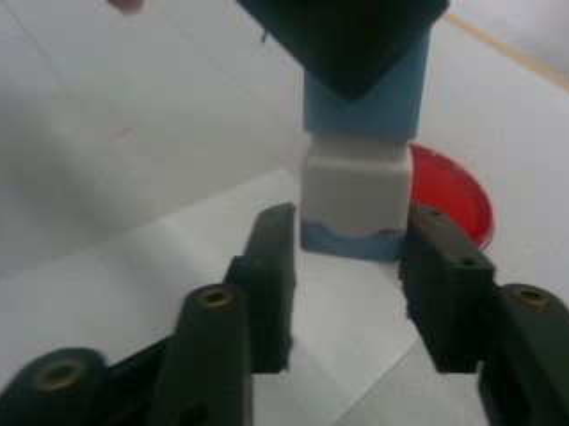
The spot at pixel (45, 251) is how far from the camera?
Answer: 149 mm
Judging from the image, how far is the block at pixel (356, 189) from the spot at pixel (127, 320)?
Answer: 97 mm
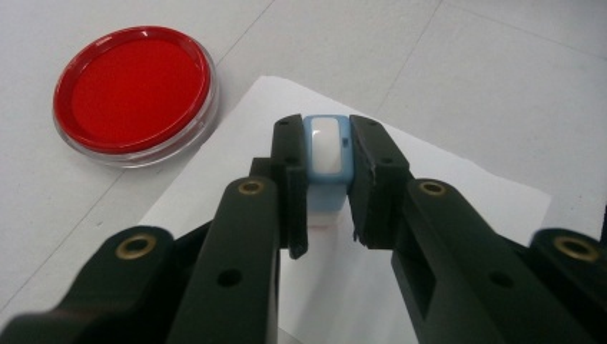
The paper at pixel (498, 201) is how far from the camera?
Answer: 136 mm
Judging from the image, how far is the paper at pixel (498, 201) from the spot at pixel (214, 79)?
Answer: 146 mm
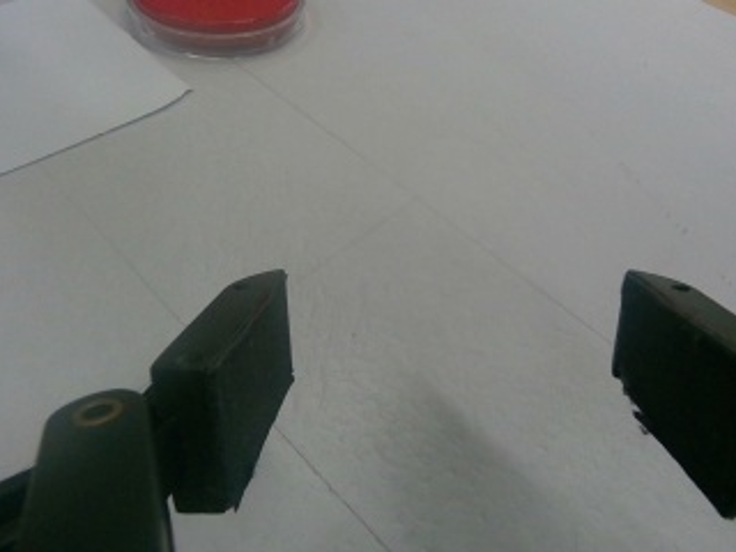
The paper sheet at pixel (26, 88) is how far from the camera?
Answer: 204 mm
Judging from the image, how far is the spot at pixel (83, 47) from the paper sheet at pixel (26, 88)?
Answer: 34 mm
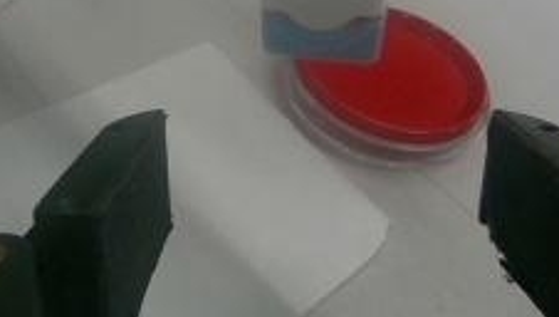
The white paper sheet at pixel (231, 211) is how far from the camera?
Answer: 164 mm
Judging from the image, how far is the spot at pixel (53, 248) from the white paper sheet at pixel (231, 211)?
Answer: 98 mm
